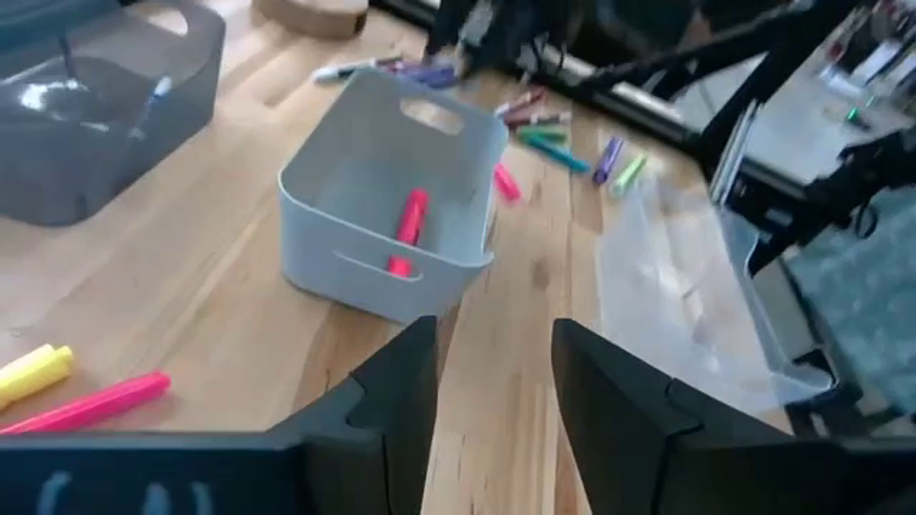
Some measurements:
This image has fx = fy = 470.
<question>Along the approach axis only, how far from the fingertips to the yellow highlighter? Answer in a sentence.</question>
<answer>Counting only the direction the gripper points, the yellow highlighter is ahead of the jaw tips by 9.3 centimeters.</answer>
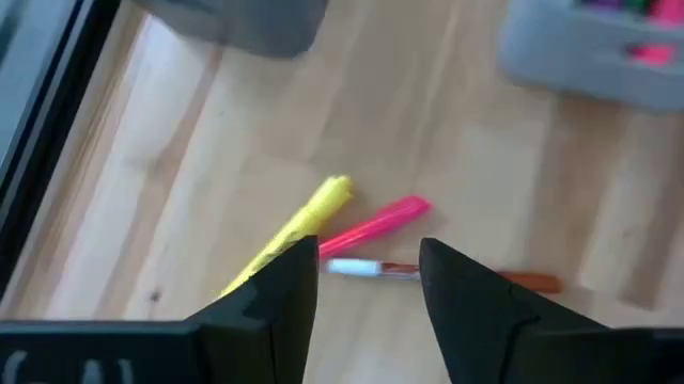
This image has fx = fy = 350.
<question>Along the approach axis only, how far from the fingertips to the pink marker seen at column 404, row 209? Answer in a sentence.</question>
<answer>Counting only the direction the gripper points, the pink marker seen at column 404, row 209 is ahead of the jaw tips by 10.1 centimeters.</answer>
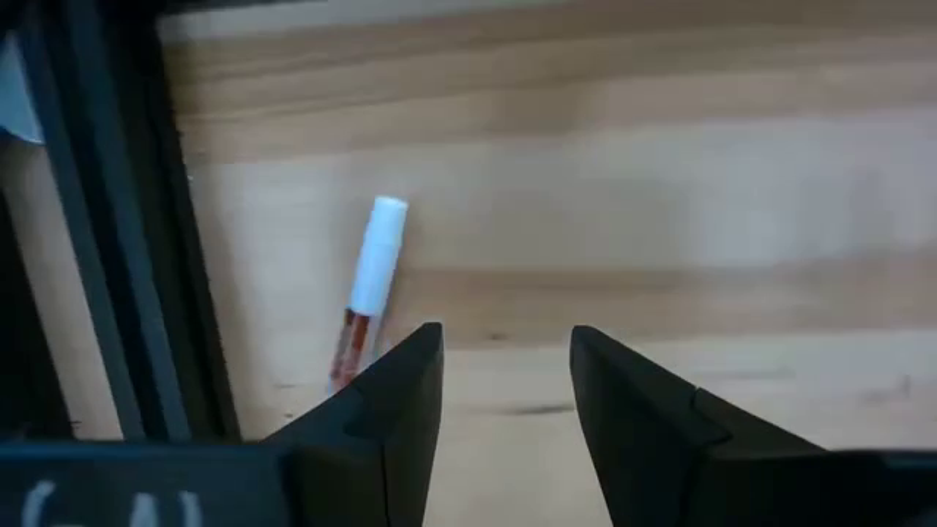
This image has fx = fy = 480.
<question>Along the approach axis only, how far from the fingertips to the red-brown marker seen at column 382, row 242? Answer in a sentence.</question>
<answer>Counting only the direction the gripper points, the red-brown marker is ahead of the jaw tips by 2.1 centimeters.</answer>
